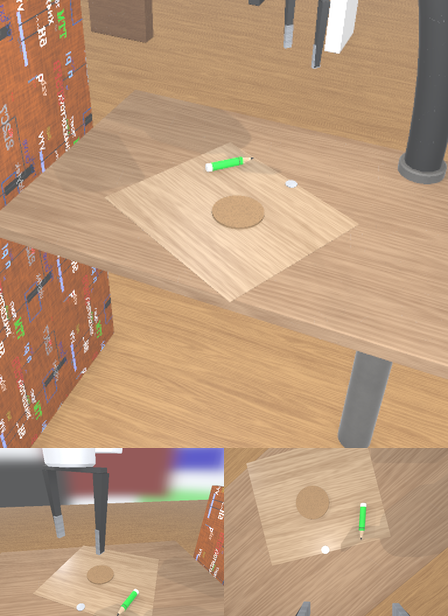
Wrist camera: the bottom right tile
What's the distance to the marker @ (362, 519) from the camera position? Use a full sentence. The range from the camera to the marker @ (362, 519) is 34.4 cm.
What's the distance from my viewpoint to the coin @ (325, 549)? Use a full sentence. The coin @ (325, 549) has a depth from the camera of 36.3 cm.
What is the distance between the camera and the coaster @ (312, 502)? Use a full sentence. The estimated depth of the coaster @ (312, 502) from the camera is 36.2 cm.
